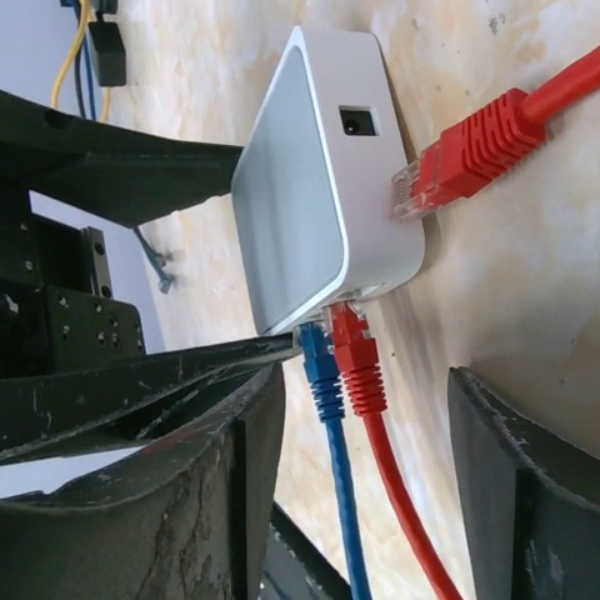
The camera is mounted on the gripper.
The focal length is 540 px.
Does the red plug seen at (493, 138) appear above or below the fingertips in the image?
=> Above
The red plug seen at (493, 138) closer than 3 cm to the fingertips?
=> No
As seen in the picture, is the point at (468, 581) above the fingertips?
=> No
